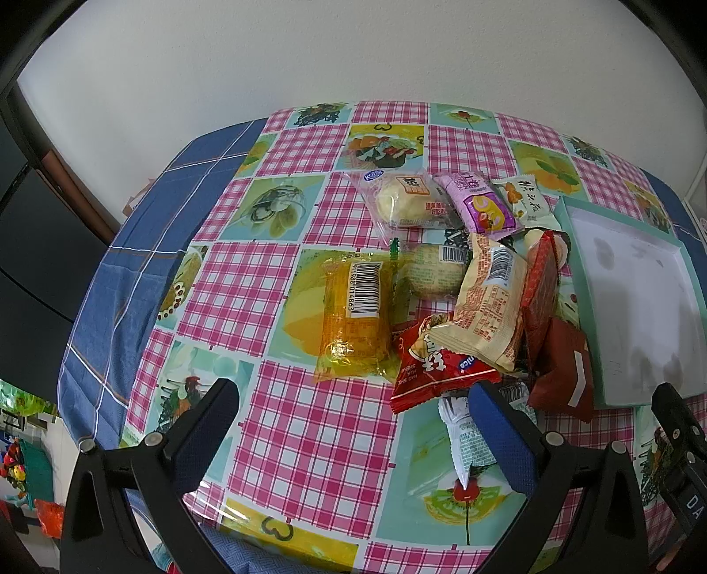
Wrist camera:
Q: What sign is the beige packet @ (484, 330)'s horizontal offset from centre if leftward counts as positive, positive or negative?
A: negative
Q: Would it be false to say the beige packet @ (484, 330) is to the left of the yellow packet @ (354, 347) from the camera's view?
A: yes
